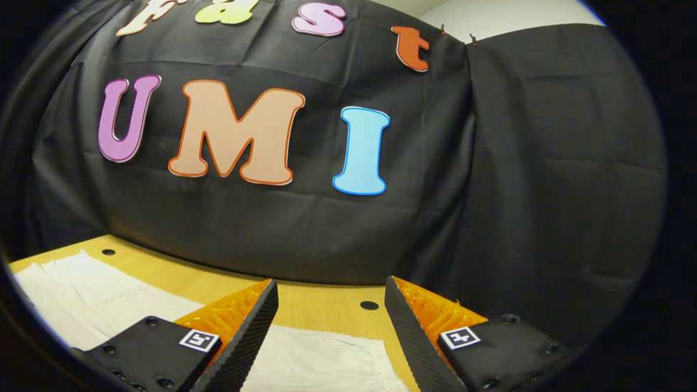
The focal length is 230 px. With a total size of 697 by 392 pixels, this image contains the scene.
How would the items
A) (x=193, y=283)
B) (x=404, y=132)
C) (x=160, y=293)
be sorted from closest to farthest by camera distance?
(x=160, y=293), (x=193, y=283), (x=404, y=132)

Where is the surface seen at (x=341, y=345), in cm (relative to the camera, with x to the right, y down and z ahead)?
(-0.6, 34.7, 37.2)

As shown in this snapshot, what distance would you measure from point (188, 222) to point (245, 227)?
0.637 feet

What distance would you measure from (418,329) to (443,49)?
47.59 inches

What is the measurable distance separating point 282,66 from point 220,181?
43.5 centimetres

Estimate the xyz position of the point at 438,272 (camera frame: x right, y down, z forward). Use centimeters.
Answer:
(37.0, 35.7, 83.7)

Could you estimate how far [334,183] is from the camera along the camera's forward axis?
0.655 metres

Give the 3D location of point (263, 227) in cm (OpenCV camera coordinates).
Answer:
(-24.4, 10.8, 62.2)

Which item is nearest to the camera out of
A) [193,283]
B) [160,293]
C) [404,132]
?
[160,293]

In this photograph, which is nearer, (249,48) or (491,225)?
(249,48)

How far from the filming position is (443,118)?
0.780 metres

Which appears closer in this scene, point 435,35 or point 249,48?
point 249,48

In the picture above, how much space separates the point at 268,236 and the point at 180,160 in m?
0.367

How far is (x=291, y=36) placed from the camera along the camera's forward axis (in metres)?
0.558

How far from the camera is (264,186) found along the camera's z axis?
605mm

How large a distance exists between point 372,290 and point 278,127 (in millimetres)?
656

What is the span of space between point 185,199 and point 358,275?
0.620m

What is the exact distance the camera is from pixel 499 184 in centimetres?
75.6

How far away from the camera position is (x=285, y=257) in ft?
2.143

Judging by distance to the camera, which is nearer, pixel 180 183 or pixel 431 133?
pixel 180 183

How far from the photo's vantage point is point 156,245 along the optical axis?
1.850ft

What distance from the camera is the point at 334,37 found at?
1.979ft

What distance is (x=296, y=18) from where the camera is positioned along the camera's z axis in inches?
21.68
